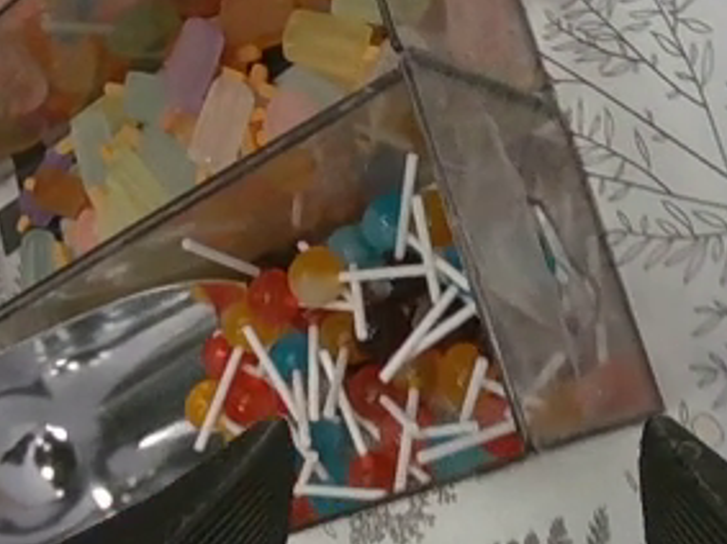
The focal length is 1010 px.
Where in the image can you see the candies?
[324, 329]

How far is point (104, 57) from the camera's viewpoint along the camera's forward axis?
1.067 feet

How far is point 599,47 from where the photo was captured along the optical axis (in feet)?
0.79

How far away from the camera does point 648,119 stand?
23.3 cm

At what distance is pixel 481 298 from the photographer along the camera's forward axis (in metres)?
0.18

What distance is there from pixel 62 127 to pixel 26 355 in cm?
9.9

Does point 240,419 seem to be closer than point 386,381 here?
No

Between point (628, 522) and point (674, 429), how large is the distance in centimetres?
10.5

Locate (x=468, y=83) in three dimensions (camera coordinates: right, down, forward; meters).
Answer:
(0.022, -0.039, 0.210)

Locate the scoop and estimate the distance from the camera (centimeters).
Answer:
[37,445], 28.2 centimeters

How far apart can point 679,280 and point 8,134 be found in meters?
0.24

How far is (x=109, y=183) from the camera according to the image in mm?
329

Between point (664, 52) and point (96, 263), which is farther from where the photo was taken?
point (96, 263)

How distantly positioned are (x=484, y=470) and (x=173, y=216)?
9.9 centimetres

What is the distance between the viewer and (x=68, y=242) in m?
0.36

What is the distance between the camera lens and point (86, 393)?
0.931 feet

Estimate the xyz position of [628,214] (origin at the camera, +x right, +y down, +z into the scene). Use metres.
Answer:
(0.063, -0.014, 0.235)

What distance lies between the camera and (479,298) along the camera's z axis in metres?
0.18

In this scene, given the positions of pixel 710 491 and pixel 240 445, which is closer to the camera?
pixel 710 491
